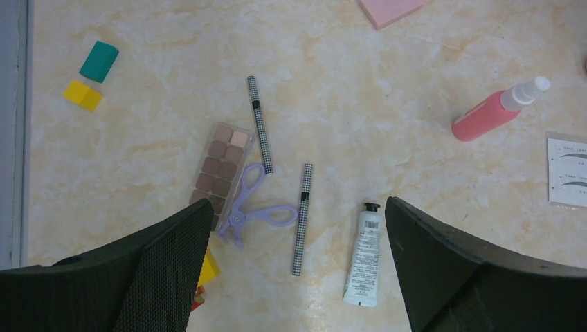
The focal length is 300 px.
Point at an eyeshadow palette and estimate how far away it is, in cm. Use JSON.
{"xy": [229, 144], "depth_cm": 36.6}
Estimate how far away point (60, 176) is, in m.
0.360
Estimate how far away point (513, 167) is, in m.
0.368
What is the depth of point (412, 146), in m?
0.372
